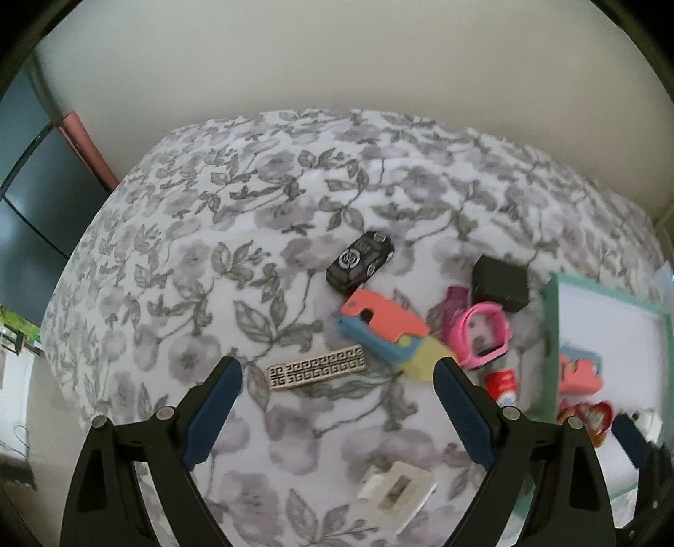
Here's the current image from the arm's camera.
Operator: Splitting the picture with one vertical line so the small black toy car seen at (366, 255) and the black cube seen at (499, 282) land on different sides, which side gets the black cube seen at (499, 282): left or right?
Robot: right
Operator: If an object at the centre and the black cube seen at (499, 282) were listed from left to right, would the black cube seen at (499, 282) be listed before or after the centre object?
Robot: after
